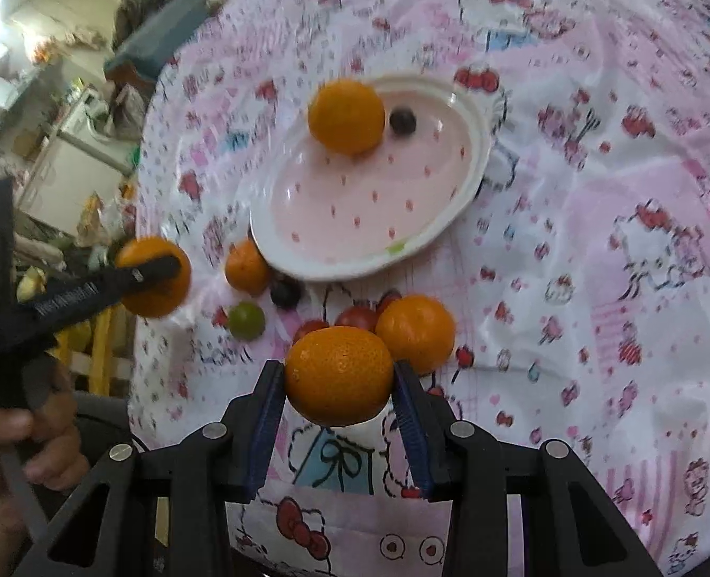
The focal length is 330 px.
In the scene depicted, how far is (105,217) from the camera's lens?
1.529m

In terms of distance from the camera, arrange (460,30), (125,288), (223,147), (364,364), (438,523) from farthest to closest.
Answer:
(223,147), (460,30), (125,288), (438,523), (364,364)

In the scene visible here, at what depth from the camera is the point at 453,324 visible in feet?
0.543

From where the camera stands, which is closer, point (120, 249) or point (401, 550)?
point (401, 550)

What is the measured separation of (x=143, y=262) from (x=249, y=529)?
0.200 m

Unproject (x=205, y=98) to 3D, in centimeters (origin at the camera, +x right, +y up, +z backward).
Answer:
(-23.6, 30.5, -41.7)

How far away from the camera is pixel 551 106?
0.581 feet

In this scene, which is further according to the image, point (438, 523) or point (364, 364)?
point (438, 523)

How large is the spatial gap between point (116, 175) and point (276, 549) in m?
2.907

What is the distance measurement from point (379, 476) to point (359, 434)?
0.091ft

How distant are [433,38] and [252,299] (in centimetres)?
31.2

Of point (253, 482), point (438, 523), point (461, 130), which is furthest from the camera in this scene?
point (461, 130)

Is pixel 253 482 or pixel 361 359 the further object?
pixel 361 359

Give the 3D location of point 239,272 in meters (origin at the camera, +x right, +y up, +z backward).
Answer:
(-0.090, 0.013, -0.243)

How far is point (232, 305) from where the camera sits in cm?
26.8

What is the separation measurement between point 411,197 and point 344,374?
15.6 centimetres

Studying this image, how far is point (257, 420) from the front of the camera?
0.081 metres

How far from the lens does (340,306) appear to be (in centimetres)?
22.0

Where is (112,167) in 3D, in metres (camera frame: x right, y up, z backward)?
(-1.991, 1.006, -2.013)

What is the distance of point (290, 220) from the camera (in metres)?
0.263

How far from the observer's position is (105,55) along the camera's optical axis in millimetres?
1670

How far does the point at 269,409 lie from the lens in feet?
0.291

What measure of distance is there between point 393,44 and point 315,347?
0.333 m
